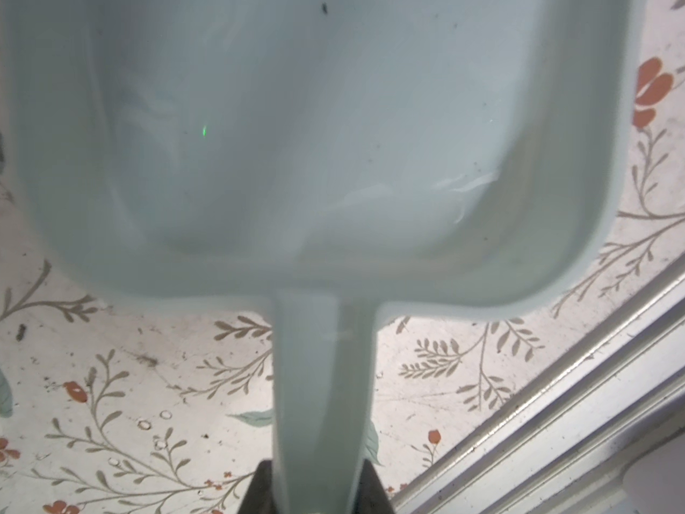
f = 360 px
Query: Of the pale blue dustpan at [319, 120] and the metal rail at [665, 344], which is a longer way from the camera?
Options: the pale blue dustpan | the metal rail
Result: the metal rail
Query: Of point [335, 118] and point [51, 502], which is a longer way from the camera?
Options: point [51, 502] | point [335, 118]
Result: point [51, 502]
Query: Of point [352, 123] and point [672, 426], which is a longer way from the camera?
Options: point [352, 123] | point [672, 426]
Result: point [672, 426]
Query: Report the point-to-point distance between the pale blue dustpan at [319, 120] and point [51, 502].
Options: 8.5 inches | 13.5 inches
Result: 8.5 inches
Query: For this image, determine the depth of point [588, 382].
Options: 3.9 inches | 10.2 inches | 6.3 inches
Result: 6.3 inches
